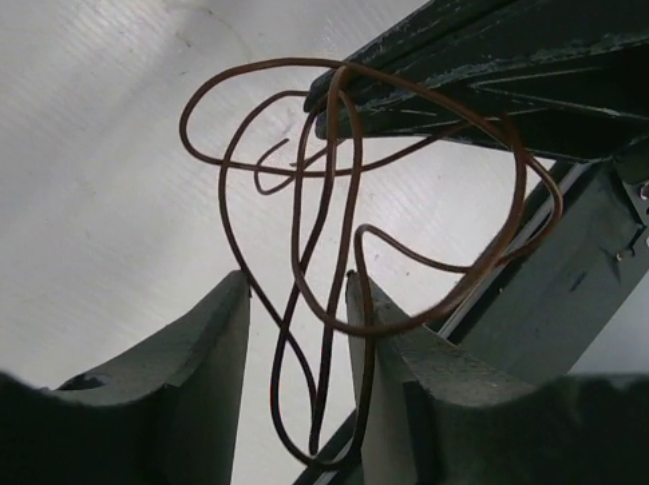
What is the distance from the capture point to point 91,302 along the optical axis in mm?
244

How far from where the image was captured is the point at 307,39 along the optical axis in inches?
9.84

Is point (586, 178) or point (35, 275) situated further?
point (586, 178)

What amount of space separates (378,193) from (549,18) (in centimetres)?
20.2

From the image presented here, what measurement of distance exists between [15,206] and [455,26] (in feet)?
0.62

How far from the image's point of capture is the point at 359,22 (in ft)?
0.85

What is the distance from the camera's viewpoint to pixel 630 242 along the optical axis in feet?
1.40

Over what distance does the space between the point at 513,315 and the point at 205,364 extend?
35.0cm

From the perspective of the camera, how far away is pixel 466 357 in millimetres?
88

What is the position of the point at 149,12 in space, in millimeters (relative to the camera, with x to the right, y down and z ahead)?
(-73, -96, 212)

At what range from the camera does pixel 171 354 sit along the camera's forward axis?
86 mm

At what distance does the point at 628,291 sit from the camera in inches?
17.73

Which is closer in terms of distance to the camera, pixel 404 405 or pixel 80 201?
pixel 404 405

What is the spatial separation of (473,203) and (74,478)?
32.1 cm

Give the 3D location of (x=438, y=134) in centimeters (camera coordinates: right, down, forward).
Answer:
(3.0, -2.9, 13.9)

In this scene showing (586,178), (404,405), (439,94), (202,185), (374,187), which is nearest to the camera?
(404,405)

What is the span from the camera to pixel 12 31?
19.2 centimetres

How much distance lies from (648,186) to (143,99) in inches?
14.92

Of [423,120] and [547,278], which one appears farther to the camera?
[547,278]

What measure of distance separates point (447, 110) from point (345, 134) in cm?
2.6

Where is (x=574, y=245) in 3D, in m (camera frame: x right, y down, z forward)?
(0.187, 0.002, 0.399)

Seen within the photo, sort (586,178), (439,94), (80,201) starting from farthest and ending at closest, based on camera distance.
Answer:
(586,178) > (80,201) > (439,94)

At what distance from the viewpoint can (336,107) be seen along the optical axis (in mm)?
129
